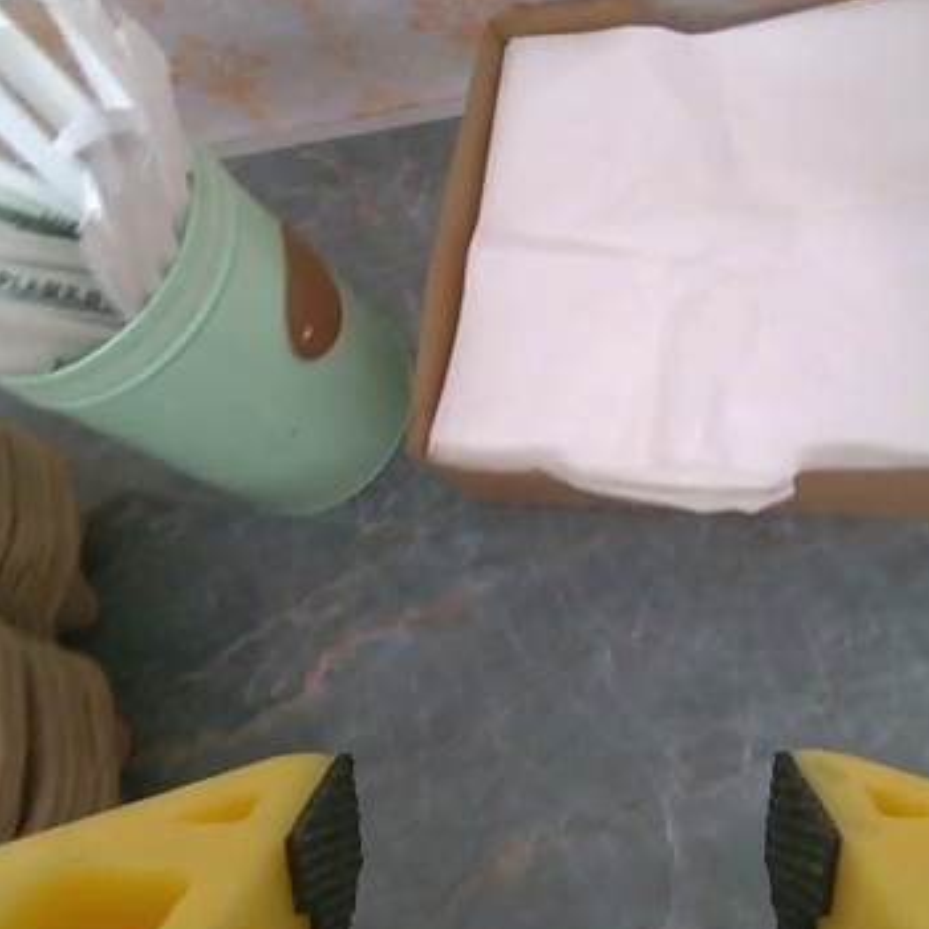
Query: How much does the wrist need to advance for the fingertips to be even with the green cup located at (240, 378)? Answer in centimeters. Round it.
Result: 27 centimeters.
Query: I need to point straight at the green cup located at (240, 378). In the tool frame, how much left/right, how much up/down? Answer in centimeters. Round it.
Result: 11 centimeters to the left and 8 centimeters down.
